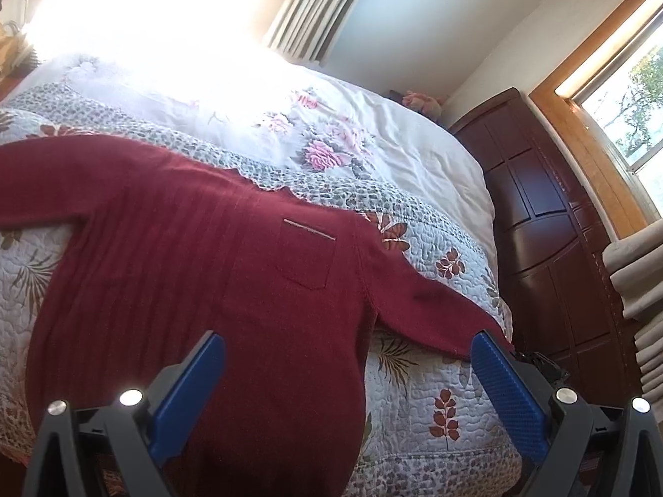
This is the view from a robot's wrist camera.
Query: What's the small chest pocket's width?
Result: Approx. 0.083 m
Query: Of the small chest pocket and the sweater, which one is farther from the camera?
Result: The small chest pocket
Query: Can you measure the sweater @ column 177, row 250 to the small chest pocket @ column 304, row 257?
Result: Approx. 0.178 m
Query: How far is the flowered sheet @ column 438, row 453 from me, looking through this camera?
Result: Approx. 0.430 m
